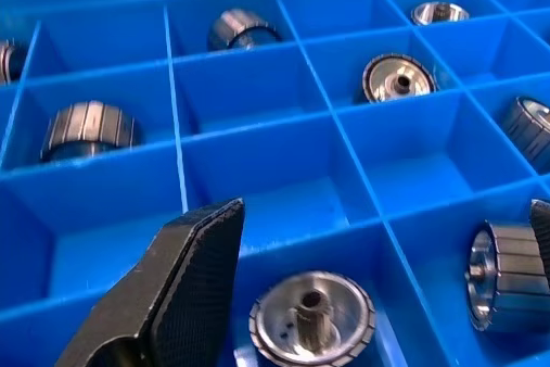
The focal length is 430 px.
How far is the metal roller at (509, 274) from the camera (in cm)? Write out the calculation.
True size ≈ 3.0 cm
Opposite edges: (509, 226), (509, 331)
Size in pixels = 331 − 226 = 105 px
Depth = focal length × true size / size in pixels = 430 × 3.0 / 105 = 12.3 cm
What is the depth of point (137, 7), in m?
0.188
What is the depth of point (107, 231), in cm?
15.0
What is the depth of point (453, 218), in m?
0.135
